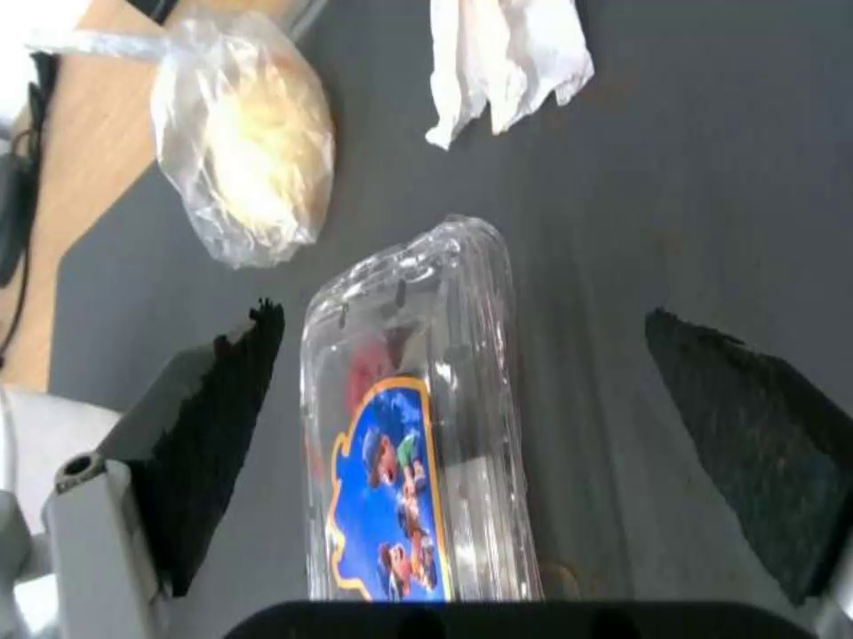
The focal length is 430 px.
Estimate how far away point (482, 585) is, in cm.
13.3
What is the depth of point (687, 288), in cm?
14.9
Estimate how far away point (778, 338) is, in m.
0.135
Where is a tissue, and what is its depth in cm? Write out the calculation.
Pixel: (507, 63)
Endpoints: (431, 74), (593, 74)
Size in pixels = 593 − 431 = 162 px
True size ≈ 6.7 cm
Depth = focal length × true size ÷ size in pixels = 430 × 6.7 ÷ 162 = 17.8 cm
